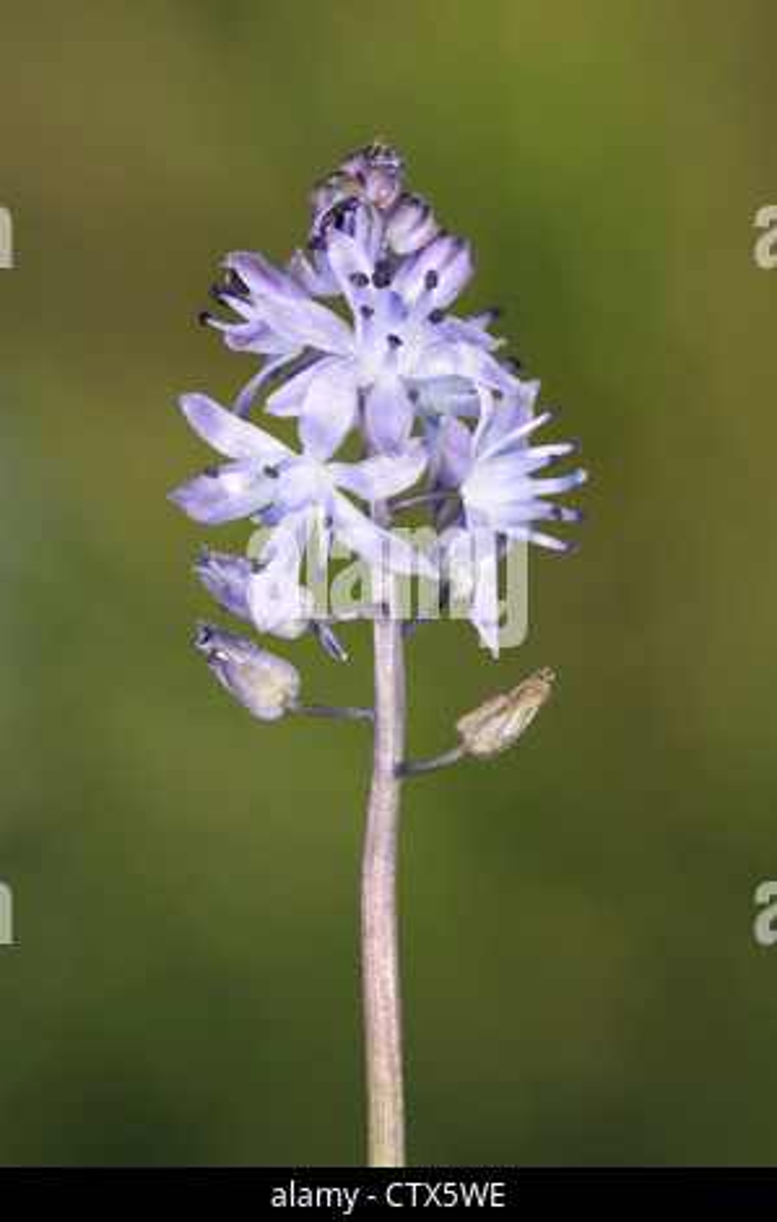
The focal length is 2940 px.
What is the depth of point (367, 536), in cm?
11.6
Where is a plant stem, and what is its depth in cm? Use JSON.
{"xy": [383, 882], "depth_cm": 11.6}
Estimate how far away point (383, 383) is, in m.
0.118
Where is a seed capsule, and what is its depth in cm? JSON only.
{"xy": [502, 716], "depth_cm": 11.8}
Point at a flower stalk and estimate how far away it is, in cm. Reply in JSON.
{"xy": [352, 508], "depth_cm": 11.7}
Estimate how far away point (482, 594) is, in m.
0.119
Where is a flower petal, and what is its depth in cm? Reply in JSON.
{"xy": [229, 430], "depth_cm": 12.1}
